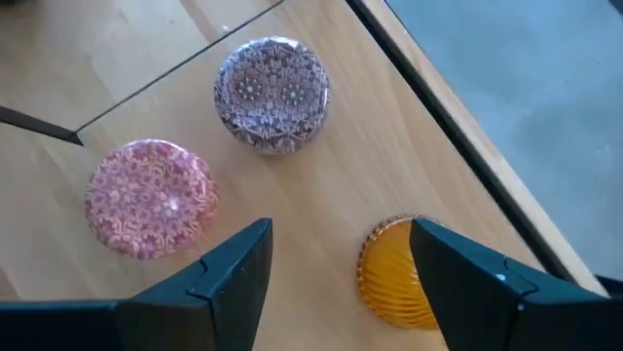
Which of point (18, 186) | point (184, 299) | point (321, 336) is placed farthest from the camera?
point (18, 186)

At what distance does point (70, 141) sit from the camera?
238mm

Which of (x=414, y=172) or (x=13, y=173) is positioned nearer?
(x=414, y=172)

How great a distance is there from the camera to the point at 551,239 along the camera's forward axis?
19.8 centimetres

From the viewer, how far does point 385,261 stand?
7.14 inches

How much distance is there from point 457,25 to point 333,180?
761 mm

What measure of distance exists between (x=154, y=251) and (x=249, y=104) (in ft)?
0.284

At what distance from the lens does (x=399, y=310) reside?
0.181 m

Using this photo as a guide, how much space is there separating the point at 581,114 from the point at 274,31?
2.877 ft

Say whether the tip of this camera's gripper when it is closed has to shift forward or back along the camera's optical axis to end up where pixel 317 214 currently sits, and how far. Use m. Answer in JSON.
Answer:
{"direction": "forward", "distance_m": 0.085}

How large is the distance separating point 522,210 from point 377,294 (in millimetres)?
107

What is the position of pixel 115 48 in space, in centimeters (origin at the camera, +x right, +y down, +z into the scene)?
(-16.1, -10.2, 24.9)

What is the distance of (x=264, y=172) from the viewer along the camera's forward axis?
19.7 centimetres

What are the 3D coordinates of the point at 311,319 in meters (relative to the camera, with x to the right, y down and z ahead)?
(-0.003, 0.085, 0.189)

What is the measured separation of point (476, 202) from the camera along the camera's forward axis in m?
0.194

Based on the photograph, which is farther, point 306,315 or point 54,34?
point 54,34

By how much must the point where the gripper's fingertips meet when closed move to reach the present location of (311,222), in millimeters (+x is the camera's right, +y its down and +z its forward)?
(-14, 10, 85)

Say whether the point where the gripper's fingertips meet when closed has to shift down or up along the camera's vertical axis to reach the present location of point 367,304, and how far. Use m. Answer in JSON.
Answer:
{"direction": "down", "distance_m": 0.058}

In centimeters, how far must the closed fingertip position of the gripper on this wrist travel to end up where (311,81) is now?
8.3

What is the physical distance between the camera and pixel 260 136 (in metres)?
0.161

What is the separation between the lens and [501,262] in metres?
0.072

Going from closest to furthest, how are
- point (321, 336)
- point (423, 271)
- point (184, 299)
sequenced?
point (184, 299) → point (423, 271) → point (321, 336)

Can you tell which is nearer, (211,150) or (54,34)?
(211,150)

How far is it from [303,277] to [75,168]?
0.641 ft

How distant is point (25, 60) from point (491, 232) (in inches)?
14.32

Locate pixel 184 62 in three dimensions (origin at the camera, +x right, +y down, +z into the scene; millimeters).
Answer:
(-85, -73, 202)

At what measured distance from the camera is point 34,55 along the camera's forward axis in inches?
9.76
